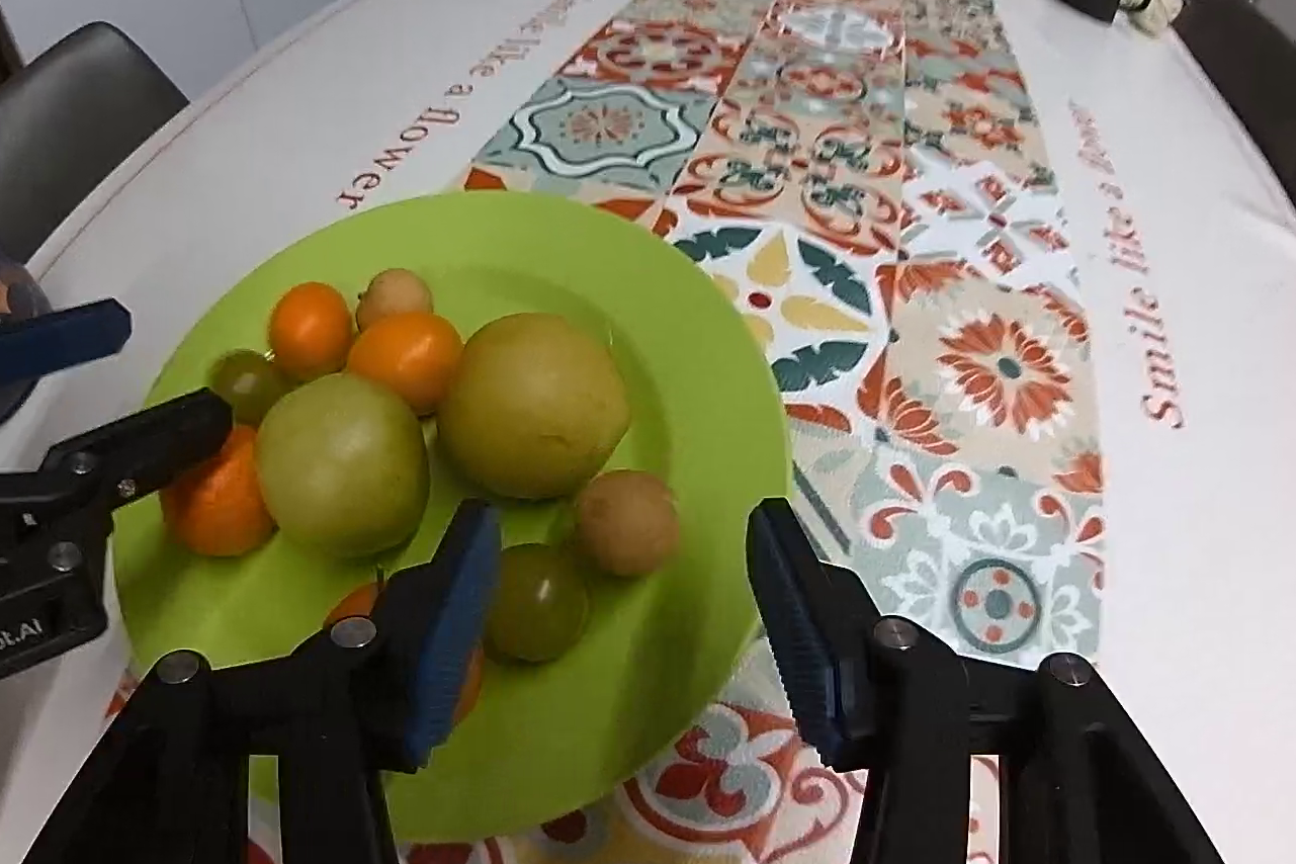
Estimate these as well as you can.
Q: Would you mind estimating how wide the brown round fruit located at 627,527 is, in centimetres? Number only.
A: 2.5
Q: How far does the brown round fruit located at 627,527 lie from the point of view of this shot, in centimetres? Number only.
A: 14.4
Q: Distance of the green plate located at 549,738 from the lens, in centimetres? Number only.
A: 12.4
